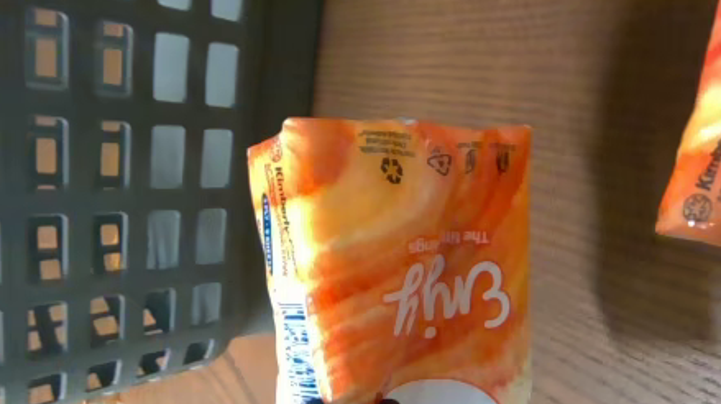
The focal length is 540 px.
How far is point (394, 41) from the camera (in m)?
0.213
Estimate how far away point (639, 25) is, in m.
0.133
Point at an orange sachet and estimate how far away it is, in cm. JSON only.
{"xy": [393, 197], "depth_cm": 8.6}
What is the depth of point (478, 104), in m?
0.178
